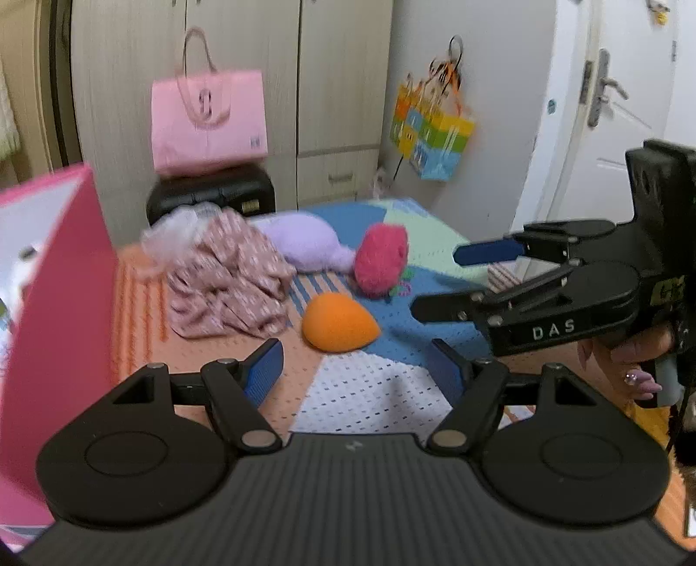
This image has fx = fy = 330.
(1) With the camera held level facing north, which way from centre lies the pink paper bag at (209, 120), west or east?
[A] west
[B] east
Solution: A
(2) Which way does the pink paper bag at (209, 120) travel if it's shoved inward, toward the photo's middle, left or right?
[A] right
[B] left
Solution: A
